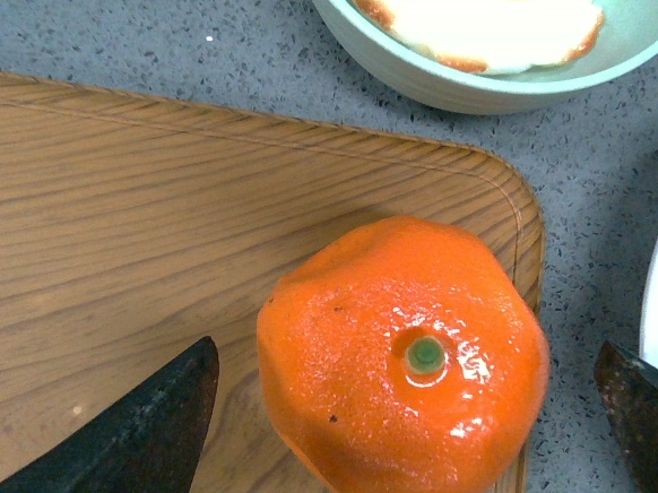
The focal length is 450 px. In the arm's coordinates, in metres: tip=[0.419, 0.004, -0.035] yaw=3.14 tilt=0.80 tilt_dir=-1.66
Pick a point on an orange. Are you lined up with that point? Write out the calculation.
Orange: at (401, 362)
Going straight down, the gripper lands at: (406, 355)
Offset right in the image ~ -0.002 m
Offset up in the image ~ -0.003 m
Image right, in the arm's axes = (cos(yaw), sin(yaw)) = (cos(3.14), sin(3.14)) = (-1.000, 0.002)
Image up, in the arm's axes = (-sin(yaw), cos(yaw)) = (-0.002, -1.000)
Move = offset right * image right + offset up * image up = -0.002 * (-1.000, 0.002) + (-0.003) * (-0.002, -1.000) = (0.002, 0.003) m
Goal = tip + move = (0.419, 0.004) + (0.002, 0.003) = (0.421, 0.007) m
Distance to move = sqrt(0.002**2 + 0.003**2) = 0.004 m
Lined up (within 0.02 m)? 0.004 < 0.02, so yes
